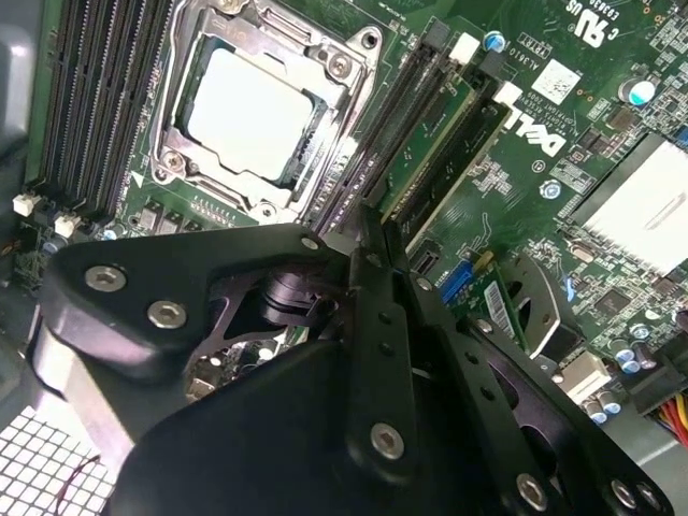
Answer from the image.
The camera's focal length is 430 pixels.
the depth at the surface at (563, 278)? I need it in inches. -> That's 7 in.
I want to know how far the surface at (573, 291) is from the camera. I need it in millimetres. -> That's 197 mm.
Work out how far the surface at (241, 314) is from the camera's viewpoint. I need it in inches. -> The surface at (241, 314) sits about 4 in away.
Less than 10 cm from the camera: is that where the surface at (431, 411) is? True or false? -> true
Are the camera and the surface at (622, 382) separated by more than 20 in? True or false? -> false
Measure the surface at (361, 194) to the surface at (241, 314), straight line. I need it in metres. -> Estimated: 0.10 m.
